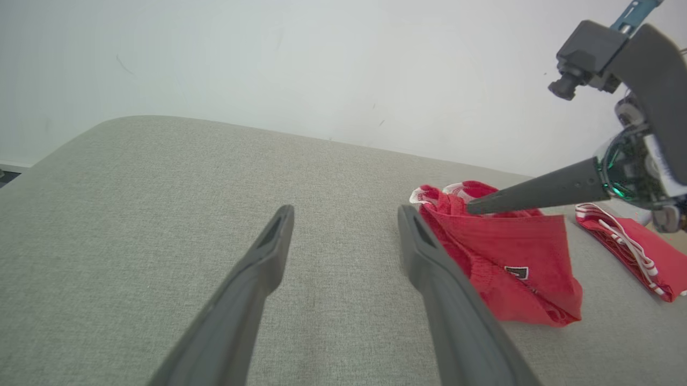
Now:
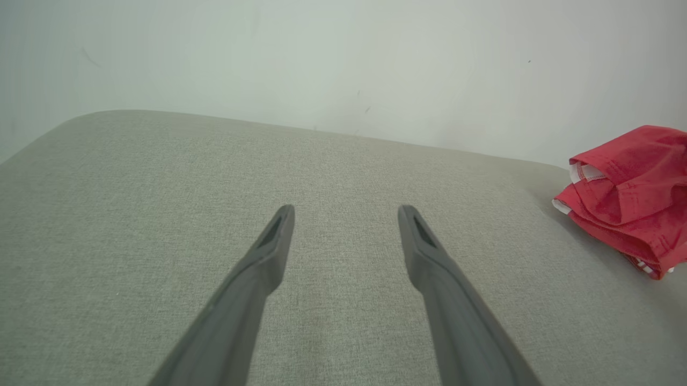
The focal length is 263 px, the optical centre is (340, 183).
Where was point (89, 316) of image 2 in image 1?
[122, 306]
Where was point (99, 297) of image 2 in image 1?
[131, 289]
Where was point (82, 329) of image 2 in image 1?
[116, 317]
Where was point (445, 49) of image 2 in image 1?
[461, 66]
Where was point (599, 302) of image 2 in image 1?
[610, 322]
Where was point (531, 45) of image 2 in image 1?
[547, 64]
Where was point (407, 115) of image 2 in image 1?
[421, 129]
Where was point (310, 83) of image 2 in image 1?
[328, 95]
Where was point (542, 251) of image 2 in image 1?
hidden
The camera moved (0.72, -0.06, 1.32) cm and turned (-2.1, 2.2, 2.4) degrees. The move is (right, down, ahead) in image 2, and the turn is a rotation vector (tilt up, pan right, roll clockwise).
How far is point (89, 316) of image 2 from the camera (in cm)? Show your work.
Same point in image 1: (122, 306)
Lens distortion: too large to triangulate
Depth ≈ 16.3 cm
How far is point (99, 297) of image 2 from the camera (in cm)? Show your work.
Same point in image 1: (131, 289)
Lens distortion: too large to triangulate
Depth ≈ 17.3 cm
